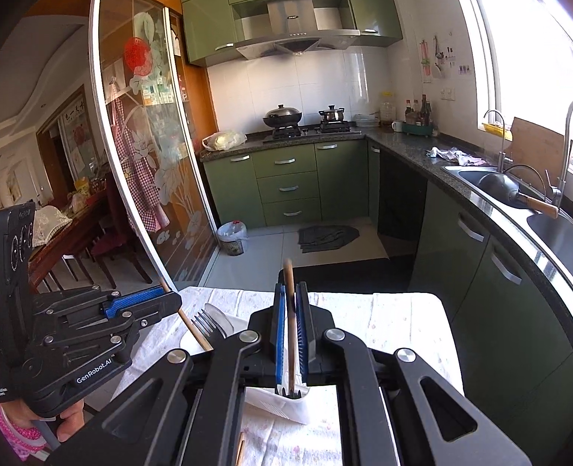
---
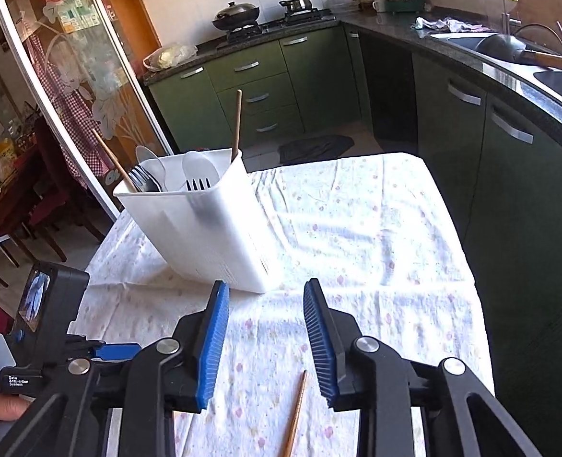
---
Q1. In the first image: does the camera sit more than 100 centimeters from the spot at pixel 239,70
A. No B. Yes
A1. B

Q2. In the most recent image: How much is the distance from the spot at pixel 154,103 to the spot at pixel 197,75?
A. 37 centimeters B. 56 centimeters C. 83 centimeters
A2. A

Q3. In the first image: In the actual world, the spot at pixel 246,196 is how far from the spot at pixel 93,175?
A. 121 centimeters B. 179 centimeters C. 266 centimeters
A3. B

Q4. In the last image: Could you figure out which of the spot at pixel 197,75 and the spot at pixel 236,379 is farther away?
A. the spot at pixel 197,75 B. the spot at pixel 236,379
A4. A

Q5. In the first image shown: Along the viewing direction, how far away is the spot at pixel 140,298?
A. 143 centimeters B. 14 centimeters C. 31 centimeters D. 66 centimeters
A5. B

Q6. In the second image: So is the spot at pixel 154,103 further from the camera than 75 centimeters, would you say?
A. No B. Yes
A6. B

